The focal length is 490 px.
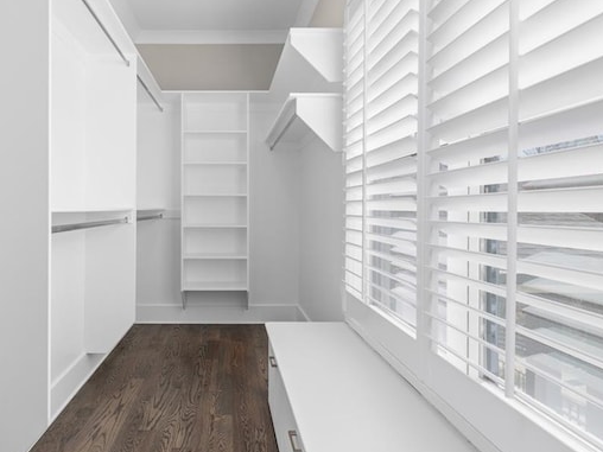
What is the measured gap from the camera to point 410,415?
131cm

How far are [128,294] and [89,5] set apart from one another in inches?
66.7

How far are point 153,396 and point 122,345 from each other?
117 cm

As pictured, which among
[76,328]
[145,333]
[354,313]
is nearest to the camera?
[354,313]

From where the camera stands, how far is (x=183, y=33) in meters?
4.54

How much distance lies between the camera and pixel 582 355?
0.77 metres

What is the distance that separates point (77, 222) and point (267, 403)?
1.35 metres

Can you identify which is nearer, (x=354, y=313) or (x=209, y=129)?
(x=354, y=313)

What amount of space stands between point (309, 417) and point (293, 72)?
2.31 metres

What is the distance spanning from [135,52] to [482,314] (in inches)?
107

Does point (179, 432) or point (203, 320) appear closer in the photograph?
point (179, 432)

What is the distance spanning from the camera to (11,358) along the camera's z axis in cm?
161

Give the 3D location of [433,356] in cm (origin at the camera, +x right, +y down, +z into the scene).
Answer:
(36, 36, 137)

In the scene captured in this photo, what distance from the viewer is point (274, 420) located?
7.24ft

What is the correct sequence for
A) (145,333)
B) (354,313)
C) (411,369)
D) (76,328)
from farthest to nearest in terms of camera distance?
1. (145,333)
2. (76,328)
3. (354,313)
4. (411,369)

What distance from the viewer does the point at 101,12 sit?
2324 mm

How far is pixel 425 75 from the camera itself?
4.55 ft

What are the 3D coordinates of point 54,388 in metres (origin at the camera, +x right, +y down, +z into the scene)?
(-1.33, 0.87, 2.58)

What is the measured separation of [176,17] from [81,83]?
5.40 ft

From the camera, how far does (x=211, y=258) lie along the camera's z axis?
423cm

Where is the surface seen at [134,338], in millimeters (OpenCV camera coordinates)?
(-1351, 912, 3926)

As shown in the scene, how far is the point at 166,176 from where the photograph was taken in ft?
14.7

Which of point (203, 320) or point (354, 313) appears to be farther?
point (203, 320)
